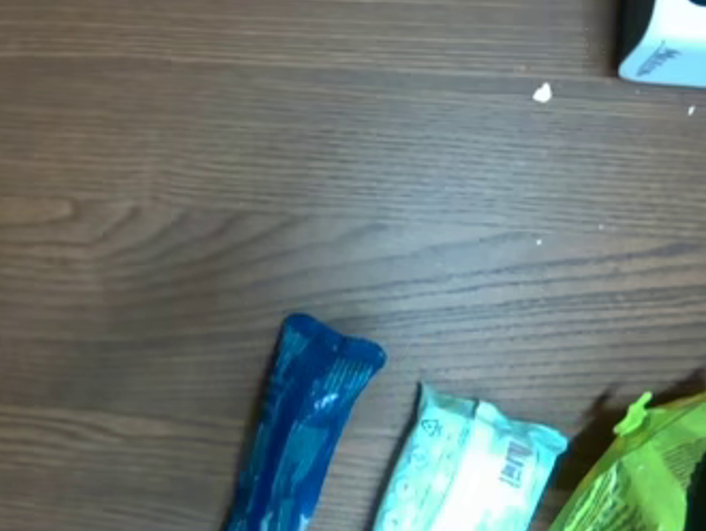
Operator: Quick check: fingertips to the long blue packet at 330,365, along the approach axis, how far in centimeters? Write numbers in words.
Robot: Twenty-four centimetres
Operator: To get my fingers lined up with the teal packet at 476,461, which way and how far do I move sideways in centimeters? Write numbers in words.
Robot: Nine centimetres right
Operator: Which way should the end effector shift to line up with the long blue packet at 330,365, left or right?
Robot: Right
Operator: Along the approach direction, how far is the teal packet at 476,461 past the fingertips in centimeters? Write numbers in words.
Robot: Twenty-one centimetres
